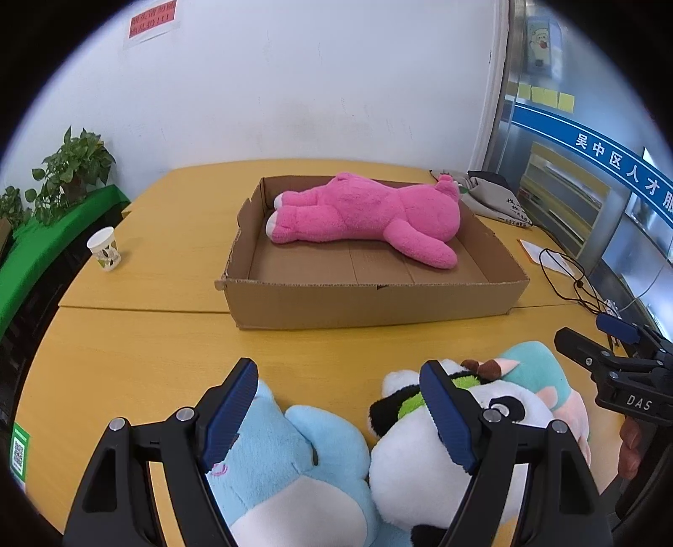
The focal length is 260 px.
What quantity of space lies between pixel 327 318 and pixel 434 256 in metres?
0.220

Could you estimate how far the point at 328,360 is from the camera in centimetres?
30.3

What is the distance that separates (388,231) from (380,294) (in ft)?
0.586

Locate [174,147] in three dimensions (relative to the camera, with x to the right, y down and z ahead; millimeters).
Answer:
(-660, -582, 772)

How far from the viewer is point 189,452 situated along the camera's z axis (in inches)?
2.15

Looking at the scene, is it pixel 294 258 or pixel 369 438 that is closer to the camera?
pixel 369 438

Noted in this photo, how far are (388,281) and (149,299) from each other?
39.2 centimetres

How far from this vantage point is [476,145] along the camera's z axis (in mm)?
883

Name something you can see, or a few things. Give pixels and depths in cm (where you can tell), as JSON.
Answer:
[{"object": "pale blue plush toy", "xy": [290, 459], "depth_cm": 14.8}, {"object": "small white paper cup", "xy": [104, 248]}, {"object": "large pink plush bear", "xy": [366, 217], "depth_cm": 41.7}, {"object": "shallow brown cardboard box", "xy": [370, 301], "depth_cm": 29.7}, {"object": "yellow wooden desk", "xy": [139, 358], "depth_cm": 26.6}]

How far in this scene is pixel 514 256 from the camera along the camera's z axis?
533 mm

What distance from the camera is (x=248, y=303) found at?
0.918 ft

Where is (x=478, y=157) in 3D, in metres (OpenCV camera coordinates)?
(0.630, -0.602, 0.926)

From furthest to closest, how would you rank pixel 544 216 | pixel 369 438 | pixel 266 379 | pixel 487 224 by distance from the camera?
pixel 544 216 → pixel 487 224 → pixel 266 379 → pixel 369 438

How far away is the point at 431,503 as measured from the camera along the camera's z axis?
115 mm

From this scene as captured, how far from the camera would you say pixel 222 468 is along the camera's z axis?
0.426 feet

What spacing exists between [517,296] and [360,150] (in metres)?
0.817

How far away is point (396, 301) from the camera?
0.997 ft

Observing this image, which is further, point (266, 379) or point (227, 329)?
point (227, 329)
